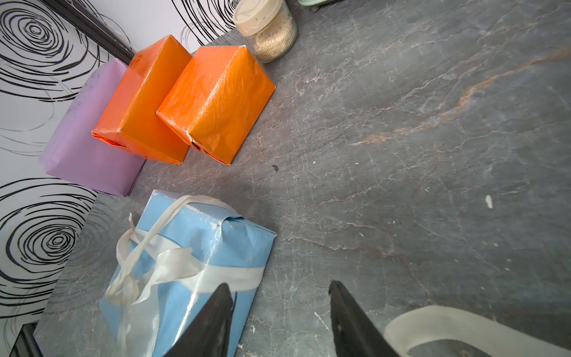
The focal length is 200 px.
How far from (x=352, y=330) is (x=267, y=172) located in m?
0.21

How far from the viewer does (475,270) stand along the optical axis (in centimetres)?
13.4

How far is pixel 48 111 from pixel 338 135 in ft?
2.46

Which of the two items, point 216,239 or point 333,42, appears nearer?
point 216,239

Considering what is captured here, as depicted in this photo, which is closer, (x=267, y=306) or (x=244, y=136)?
(x=267, y=306)

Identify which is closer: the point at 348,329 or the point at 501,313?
the point at 348,329

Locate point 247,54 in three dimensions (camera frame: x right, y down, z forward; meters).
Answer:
(-0.041, -0.148, 0.257)

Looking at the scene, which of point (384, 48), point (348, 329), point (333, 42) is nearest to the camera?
point (348, 329)

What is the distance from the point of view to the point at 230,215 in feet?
0.57

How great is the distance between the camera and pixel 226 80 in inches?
9.90

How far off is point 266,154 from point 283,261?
5.12 inches

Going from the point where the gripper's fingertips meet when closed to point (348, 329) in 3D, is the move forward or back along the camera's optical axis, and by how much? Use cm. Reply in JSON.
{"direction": "back", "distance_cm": 2.5}

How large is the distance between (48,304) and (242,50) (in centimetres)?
68.0

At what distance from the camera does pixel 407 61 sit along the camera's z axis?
0.21 meters

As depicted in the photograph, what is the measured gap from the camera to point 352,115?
0.23 meters

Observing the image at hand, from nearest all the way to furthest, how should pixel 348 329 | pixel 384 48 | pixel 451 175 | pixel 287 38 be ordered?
pixel 348 329, pixel 451 175, pixel 384 48, pixel 287 38

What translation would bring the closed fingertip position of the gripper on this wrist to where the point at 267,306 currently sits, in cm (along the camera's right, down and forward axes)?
(-1.2, 6.9, 10.3)

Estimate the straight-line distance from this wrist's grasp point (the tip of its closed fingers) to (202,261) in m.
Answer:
0.09

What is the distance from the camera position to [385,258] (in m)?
0.16

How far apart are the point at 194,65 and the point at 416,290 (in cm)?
37.1

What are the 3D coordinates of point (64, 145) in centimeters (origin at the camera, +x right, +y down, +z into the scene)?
(-38.5, -5.4, 35.7)

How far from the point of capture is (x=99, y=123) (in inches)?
14.20

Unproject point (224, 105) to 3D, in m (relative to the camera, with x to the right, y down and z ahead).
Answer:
(-0.071, -0.087, 0.259)

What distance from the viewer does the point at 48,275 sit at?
517 mm

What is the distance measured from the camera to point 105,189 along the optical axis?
0.41 meters

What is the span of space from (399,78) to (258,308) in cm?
26.8

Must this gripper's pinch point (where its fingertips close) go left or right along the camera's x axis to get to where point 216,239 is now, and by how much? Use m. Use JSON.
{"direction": "left", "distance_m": 0.050}
